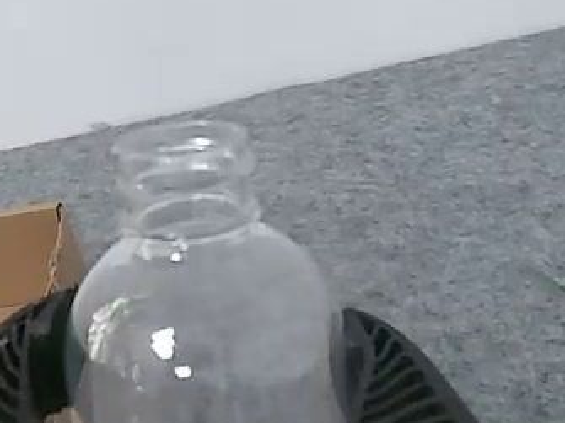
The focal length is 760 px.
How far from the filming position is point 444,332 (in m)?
0.293

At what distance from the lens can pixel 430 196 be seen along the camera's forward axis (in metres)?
0.353

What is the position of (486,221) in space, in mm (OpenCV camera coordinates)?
(86, 4, 335)

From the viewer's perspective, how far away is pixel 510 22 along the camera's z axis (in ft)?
1.577

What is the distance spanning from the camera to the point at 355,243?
0.336 metres

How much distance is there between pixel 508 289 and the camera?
305 millimetres

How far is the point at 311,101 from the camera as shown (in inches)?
17.12

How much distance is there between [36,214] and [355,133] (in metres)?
0.171

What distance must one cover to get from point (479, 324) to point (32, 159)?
294mm

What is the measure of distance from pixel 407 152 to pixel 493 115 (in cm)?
5.1

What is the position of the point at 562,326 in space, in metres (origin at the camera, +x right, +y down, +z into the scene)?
(0.100, 0.041, 0.288)

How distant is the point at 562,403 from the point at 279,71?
0.914 ft

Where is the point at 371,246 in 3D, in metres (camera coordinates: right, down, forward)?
(0.038, 0.015, 0.333)

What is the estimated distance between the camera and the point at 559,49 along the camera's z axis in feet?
1.435

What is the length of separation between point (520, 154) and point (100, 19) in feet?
0.823

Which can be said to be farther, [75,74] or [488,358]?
[75,74]

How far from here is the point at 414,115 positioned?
0.407 metres

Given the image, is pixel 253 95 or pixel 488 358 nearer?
pixel 488 358

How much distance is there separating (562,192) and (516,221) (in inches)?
1.05

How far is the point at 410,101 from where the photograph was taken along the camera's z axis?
16.47 inches

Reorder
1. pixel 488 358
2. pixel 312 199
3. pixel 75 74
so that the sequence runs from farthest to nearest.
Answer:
pixel 75 74 > pixel 312 199 > pixel 488 358

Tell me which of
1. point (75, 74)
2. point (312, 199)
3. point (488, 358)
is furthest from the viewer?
point (75, 74)
